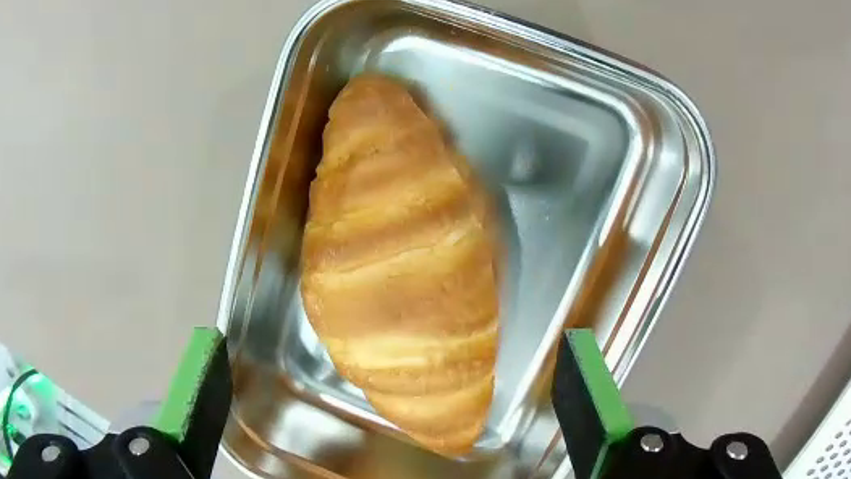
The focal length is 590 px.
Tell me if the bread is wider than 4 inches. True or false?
False
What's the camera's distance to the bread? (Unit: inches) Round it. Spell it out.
Seven inches
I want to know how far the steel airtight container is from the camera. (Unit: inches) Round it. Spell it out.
Seven inches
